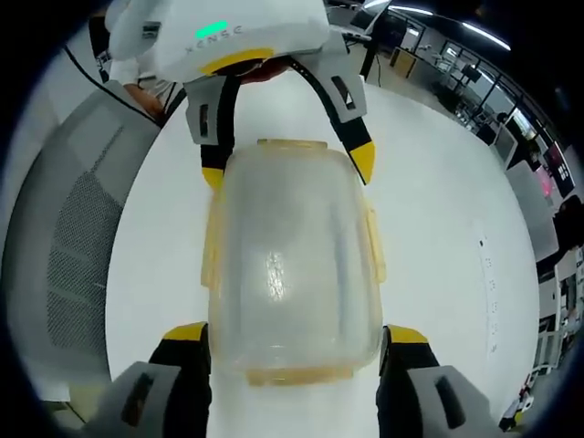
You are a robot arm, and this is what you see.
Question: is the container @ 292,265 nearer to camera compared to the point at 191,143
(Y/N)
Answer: Y.

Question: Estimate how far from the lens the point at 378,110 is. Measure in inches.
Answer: 13.2 inches.

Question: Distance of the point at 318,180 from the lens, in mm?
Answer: 175 millimetres.

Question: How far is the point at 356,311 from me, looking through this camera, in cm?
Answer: 13.4 centimetres.

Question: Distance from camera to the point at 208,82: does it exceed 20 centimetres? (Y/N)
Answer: N.

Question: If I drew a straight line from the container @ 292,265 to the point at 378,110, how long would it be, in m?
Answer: 0.395 metres.

